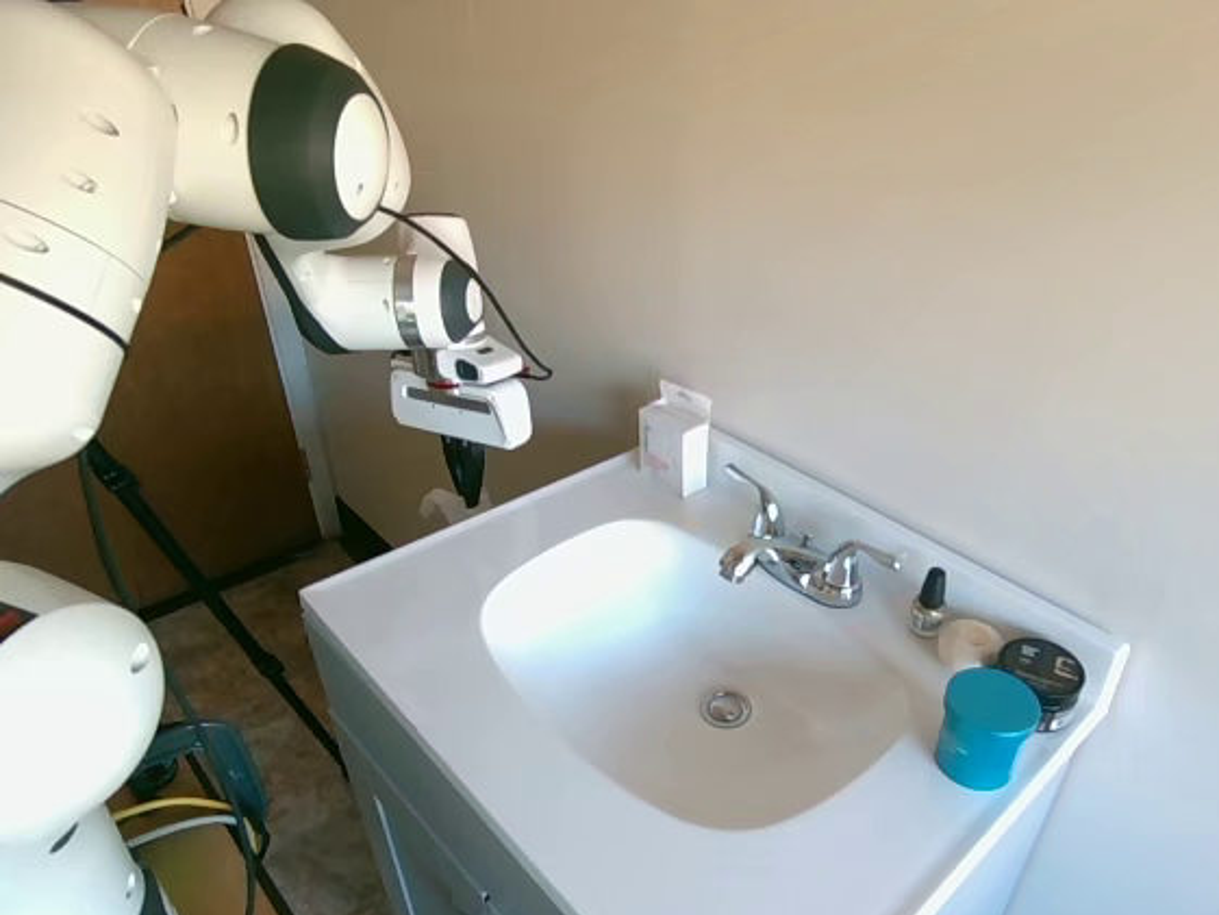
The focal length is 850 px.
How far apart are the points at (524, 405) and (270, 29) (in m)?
0.493
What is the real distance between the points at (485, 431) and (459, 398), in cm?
5.1
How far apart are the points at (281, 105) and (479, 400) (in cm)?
54.6
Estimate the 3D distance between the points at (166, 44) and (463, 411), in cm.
56.9
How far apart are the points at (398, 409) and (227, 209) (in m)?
0.597
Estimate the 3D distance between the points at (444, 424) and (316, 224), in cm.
55.5
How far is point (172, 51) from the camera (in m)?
0.435
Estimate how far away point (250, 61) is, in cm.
43.8
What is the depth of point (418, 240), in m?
0.873
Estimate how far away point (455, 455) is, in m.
1.042
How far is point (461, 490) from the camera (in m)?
1.061
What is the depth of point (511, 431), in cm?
96.6
